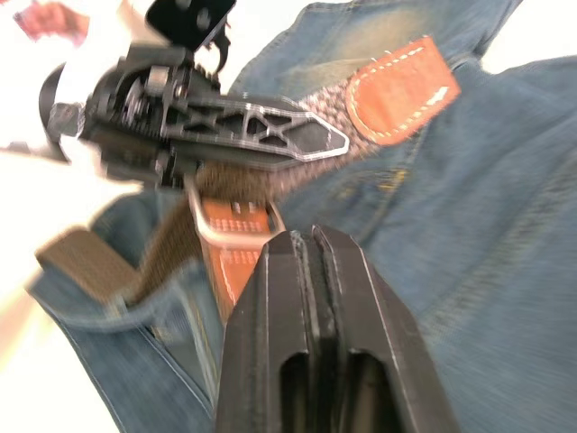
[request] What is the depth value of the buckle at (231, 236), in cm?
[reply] ~13.3 cm
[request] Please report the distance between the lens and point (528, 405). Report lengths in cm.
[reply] ~13.6 cm
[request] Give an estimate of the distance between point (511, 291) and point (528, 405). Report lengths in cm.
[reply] ~4.7 cm
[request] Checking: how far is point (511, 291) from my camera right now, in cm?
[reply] ~16.2 cm
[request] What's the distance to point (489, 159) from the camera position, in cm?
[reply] ~20.0 cm
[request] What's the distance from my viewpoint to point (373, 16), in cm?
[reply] ~43.6 cm
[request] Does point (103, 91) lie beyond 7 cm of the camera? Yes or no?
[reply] yes
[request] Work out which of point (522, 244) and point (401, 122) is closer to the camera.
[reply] point (401, 122)
